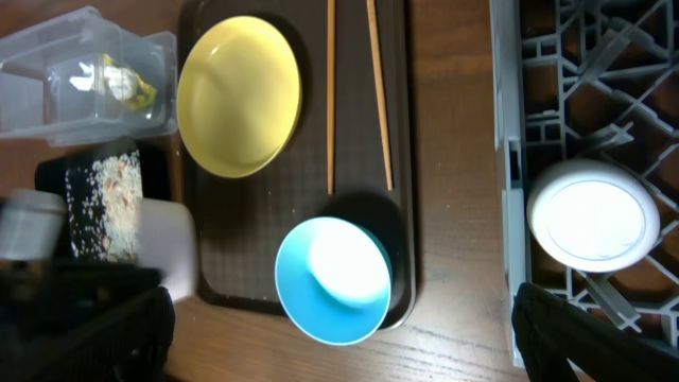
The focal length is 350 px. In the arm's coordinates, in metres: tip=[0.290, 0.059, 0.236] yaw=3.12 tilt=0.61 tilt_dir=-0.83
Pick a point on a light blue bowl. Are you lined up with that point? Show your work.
Light blue bowl: at (337, 319)
Going straight down, the gripper lands at: (452, 228)
Offset right in the picture ≈ -0.108 m
Offset up in the picture ≈ -0.098 m
Picture right, in the arm's axes = (cos(yaw), sin(yaw)) = (cos(3.12), sin(3.12)) = (-1.000, 0.022)
Picture up, in the arm's axes = (-sin(yaw), cos(yaw)) = (-0.022, -1.000)
Move = offset right × picture right + offset up × picture up = -0.108 × (-1.000, 0.022) + (-0.098) × (-0.022, -1.000) = (0.110, 0.096) m
Goal = tip + move = (0.290, 0.059) + (0.110, 0.096) = (0.400, 0.155) m
Distance to move = √(0.110² + 0.096²) = 0.146 m
Lined up (within 0.02 m)? 0.146 ≥ 0.02, so no
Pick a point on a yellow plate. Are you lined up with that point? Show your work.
Yellow plate: at (239, 97)
Going straight down, the gripper lands at: (452, 228)
Offset right in the picture ≈ -0.244 m
Offset up in the picture ≈ 0.144 m
Picture right, in the arm's axes = (cos(yaw), sin(yaw)) = (cos(3.12), sin(3.12)) = (-1.000, 0.022)
Picture up, in the arm's axes = (-sin(yaw), cos(yaw)) = (-0.022, -1.000)
Move = offset right × picture right + offset up × picture up = -0.244 × (-1.000, 0.022) + 0.144 × (-0.022, -1.000) = (0.241, -0.149) m
Goal = tip + move = (0.290, 0.059) + (0.241, -0.149) = (0.531, -0.090) m
Distance to move = √(0.241² + (-0.149)²) = 0.283 m
Lined up (within 0.02 m)? 0.283 ≥ 0.02, so no
